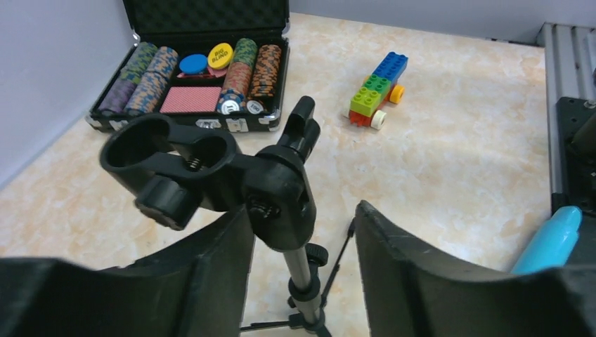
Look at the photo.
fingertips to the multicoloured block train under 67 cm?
Yes

